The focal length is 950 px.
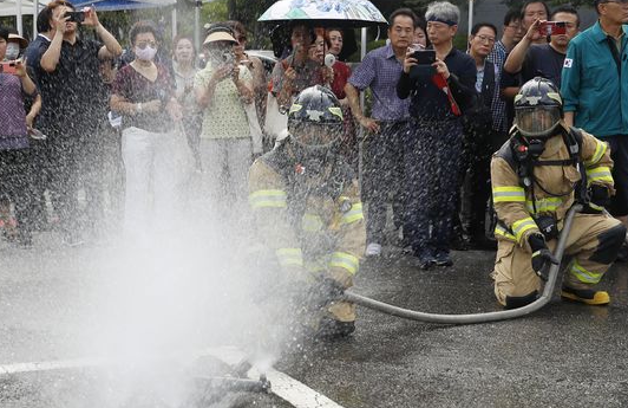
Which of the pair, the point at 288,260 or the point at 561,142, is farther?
the point at 561,142

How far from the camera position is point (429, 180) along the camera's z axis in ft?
25.2

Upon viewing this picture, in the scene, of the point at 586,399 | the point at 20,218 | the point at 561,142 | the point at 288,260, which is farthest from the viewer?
the point at 20,218

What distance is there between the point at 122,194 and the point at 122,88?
4.02ft

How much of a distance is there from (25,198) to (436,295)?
13.4 ft

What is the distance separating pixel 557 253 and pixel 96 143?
4.80 metres

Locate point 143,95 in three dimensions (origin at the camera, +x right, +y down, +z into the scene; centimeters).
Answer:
(-153, -97, 857)

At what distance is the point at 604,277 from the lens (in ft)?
23.8

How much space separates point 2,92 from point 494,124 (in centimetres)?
443

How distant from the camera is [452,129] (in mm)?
7740

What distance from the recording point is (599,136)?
275 inches

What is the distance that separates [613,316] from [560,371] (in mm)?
1426

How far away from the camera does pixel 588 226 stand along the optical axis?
620 centimetres

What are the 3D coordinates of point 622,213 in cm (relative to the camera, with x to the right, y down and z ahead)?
(254, 8, 776)

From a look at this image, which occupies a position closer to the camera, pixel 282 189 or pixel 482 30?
pixel 282 189

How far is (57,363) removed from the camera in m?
4.85

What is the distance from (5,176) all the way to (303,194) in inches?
172

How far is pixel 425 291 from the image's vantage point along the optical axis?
6771 mm

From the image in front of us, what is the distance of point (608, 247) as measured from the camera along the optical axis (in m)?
6.14

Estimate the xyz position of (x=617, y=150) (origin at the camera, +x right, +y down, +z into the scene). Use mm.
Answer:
(2282, -399, 7083)

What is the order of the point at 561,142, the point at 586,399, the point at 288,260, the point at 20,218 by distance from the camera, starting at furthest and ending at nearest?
the point at 20,218 > the point at 561,142 > the point at 288,260 > the point at 586,399

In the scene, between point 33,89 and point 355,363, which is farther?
point 33,89

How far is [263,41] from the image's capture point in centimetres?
2052
